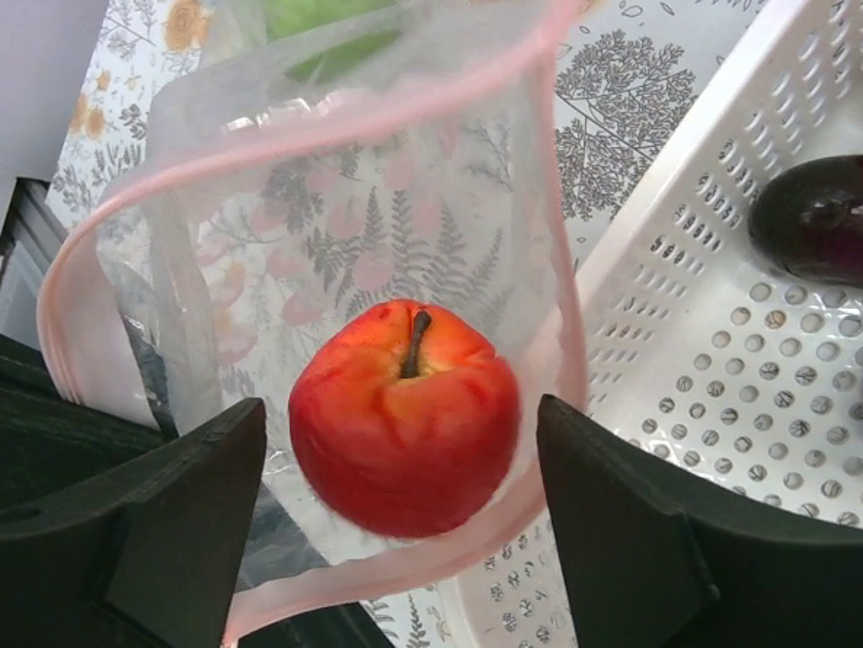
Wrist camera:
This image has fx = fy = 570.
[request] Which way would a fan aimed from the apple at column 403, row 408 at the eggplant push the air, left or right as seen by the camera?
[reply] Right.
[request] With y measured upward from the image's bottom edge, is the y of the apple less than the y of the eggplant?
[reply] Yes.
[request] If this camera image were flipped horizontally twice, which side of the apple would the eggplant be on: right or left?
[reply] Right.
